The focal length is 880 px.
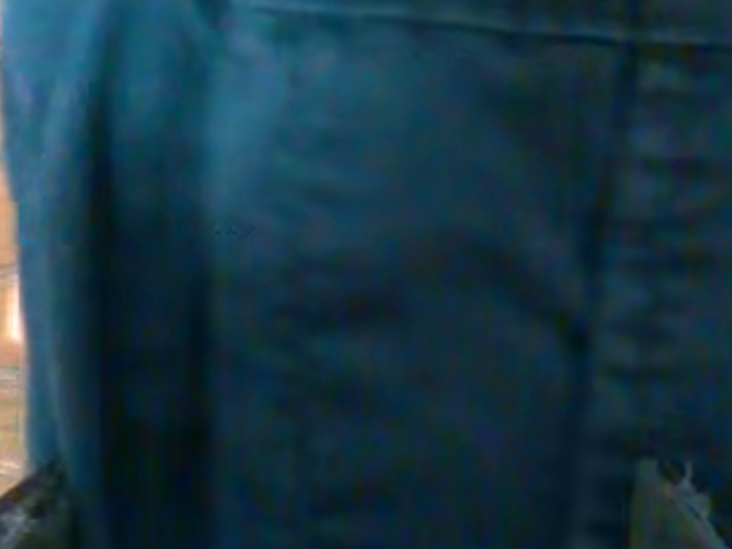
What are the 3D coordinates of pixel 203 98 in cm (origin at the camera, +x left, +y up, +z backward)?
(1.7, 1.9, -9.1)

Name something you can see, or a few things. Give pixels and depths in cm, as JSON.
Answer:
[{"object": "navy trousers", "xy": [582, 189], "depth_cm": 9.3}]

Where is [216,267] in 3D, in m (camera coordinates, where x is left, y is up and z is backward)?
(0.016, 0.001, -0.091)

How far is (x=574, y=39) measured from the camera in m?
0.091

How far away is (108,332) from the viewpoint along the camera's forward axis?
0.093 meters

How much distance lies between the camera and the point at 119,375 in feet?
0.306

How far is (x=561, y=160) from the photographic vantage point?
0.092m

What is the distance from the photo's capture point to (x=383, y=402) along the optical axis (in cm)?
9.2

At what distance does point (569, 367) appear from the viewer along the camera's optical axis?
94 millimetres

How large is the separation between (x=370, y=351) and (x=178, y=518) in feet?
0.088

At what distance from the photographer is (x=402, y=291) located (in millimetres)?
91

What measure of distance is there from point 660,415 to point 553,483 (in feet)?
0.044

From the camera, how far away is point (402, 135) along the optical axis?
9.0cm

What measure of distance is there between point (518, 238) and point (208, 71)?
1.46 inches
